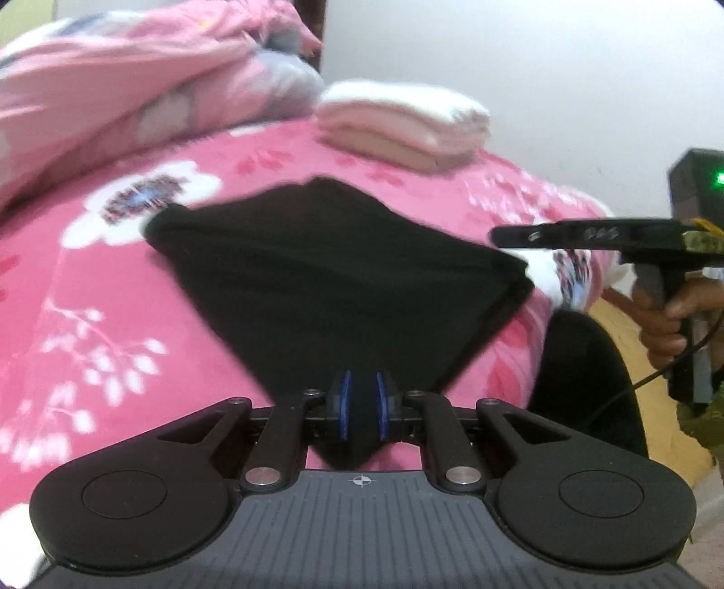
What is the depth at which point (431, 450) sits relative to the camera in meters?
0.07

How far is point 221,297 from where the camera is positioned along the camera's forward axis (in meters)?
0.24

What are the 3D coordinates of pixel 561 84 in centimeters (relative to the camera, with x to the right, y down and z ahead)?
(79.1, -87.4, 99.5)

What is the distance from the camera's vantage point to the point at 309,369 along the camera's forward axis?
19.9 cm

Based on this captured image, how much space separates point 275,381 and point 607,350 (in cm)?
29.6

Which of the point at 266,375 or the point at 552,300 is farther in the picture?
the point at 552,300

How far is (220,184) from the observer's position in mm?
438

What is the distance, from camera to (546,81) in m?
1.03

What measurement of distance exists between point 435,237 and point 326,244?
0.10 metres

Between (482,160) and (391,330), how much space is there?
22.09 inches

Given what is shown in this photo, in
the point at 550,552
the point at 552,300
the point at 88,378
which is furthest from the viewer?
the point at 552,300

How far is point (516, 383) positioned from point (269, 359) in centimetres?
17.8

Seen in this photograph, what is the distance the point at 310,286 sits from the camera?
0.25 metres

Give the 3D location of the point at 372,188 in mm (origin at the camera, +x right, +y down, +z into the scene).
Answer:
(10, -155, 450)

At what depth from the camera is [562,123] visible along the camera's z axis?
1078mm

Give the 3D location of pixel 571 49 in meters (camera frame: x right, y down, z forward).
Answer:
(0.819, -0.999, 0.877)

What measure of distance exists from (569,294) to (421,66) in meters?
1.56

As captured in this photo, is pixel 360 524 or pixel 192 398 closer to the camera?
pixel 360 524

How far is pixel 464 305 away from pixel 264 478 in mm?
216

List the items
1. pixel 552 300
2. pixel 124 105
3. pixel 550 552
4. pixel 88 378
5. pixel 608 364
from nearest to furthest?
1. pixel 550 552
2. pixel 88 378
3. pixel 608 364
4. pixel 552 300
5. pixel 124 105

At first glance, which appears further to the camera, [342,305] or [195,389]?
[342,305]

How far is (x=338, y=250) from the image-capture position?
0.931 ft

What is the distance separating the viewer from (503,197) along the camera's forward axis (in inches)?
18.70
